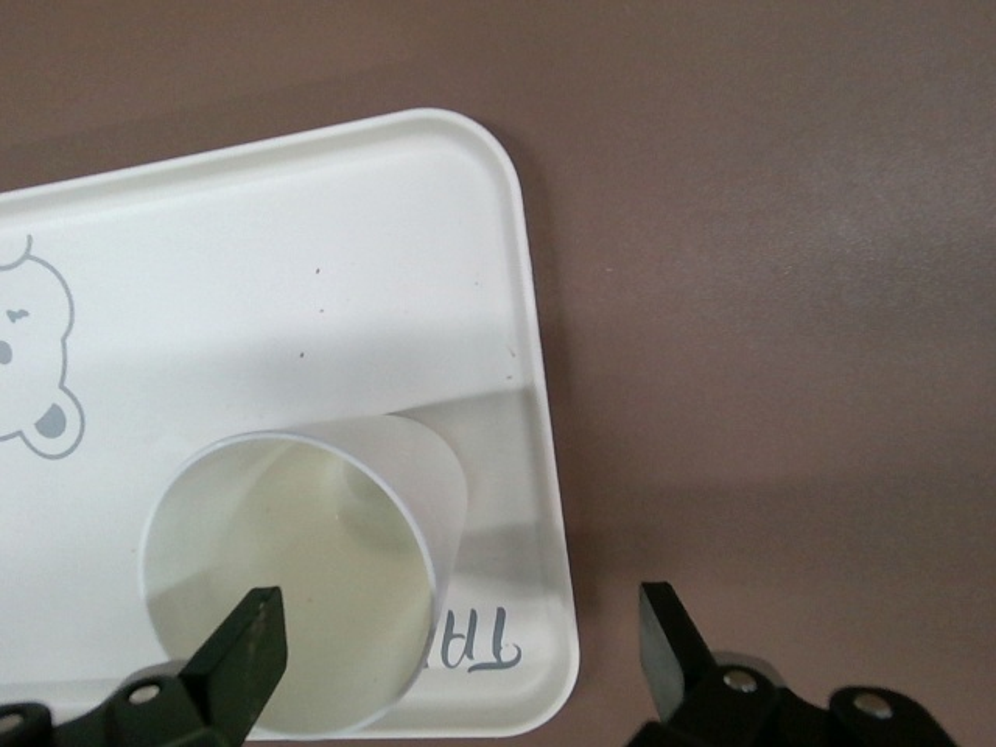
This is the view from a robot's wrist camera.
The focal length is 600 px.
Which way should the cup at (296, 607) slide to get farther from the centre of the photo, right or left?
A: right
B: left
B
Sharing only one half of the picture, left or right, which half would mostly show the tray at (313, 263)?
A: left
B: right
A
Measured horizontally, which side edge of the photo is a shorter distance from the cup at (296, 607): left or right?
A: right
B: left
B
